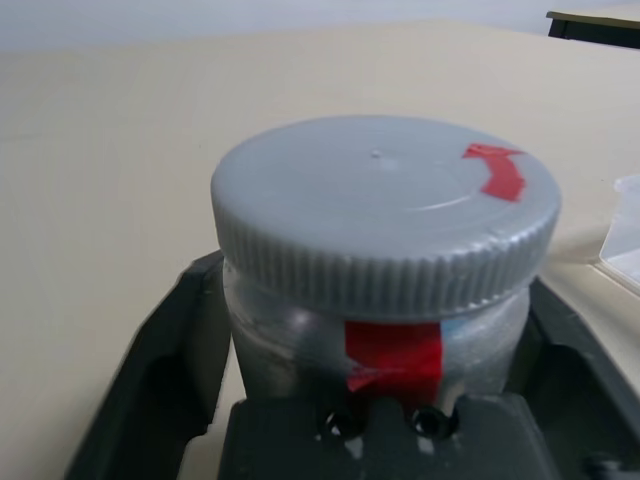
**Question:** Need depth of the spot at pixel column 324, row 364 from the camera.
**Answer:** 0.067 m

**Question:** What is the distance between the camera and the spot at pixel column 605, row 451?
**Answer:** 0.066 m

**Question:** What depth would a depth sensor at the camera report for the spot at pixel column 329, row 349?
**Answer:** 0.066 m

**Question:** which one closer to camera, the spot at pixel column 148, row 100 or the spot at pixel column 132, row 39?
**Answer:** The spot at pixel column 148, row 100

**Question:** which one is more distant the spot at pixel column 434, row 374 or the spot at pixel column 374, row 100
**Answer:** The spot at pixel column 374, row 100

